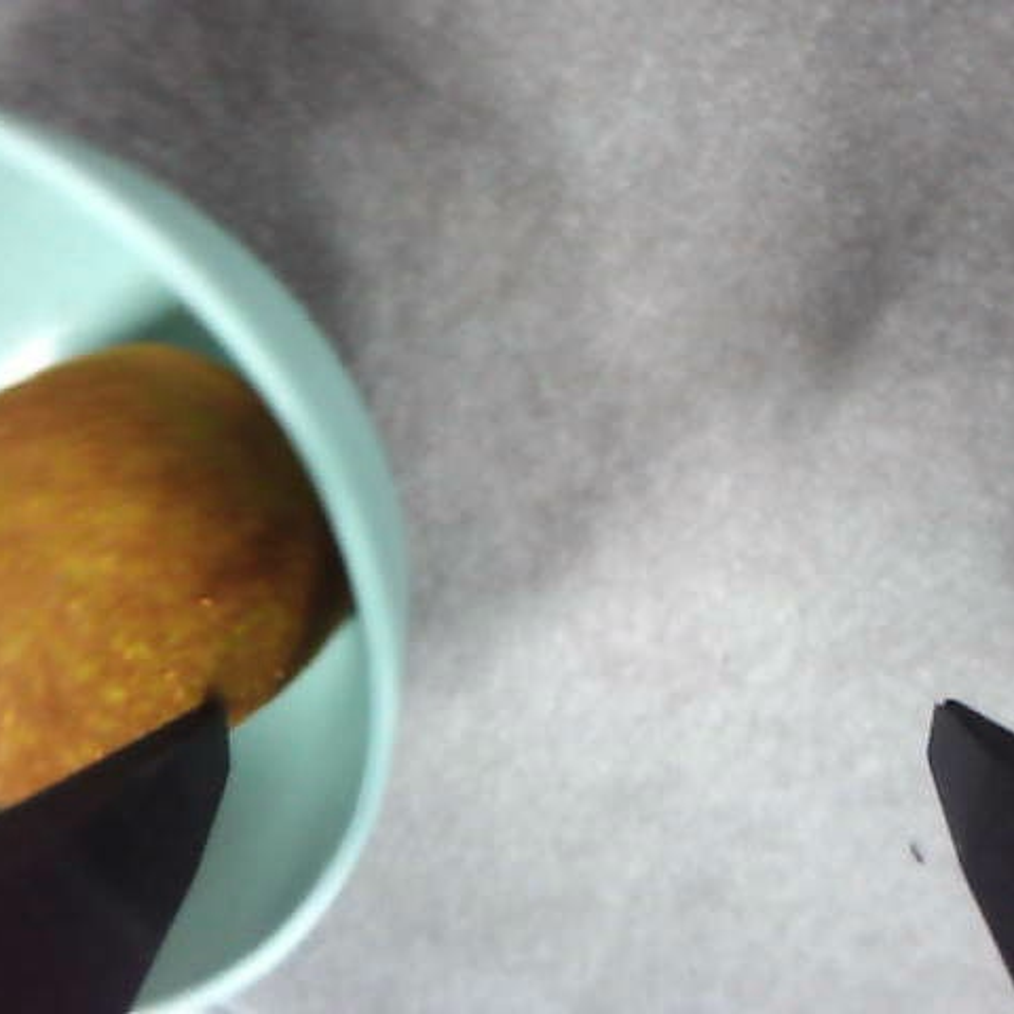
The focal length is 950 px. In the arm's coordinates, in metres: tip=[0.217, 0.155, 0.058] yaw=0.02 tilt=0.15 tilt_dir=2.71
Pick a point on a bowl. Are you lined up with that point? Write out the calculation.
Bowl: pixel (39, 252)
Where the gripper would land: (615, 613)
Gap right in the picture ~ -0.087 m
Gap up in the picture ~ 0.057 m
Picture right, in the arm's axes = (cos(yaw), sin(yaw)) = (cos(0.02), sin(0.02)) = (1.000, 0.020)
Picture up, in the arm's axes = (-sin(yaw), cos(yaw)) = (-0.020, 1.000)
Move = gap right * picture right + gap up * picture up = -0.087 * (1.000, 0.020) + 0.057 * (-0.020, 1.000) = (-0.088, 0.055) m
Target = tip + move = (0.217, 0.155) + (-0.088, 0.055) = (0.129, 0.210) m
Length of the move = sqrt((-0.088)**2 + 0.055**2) = 0.104 m
Lined up (within 0.02 m)? 0.104 >= 0.02, so no
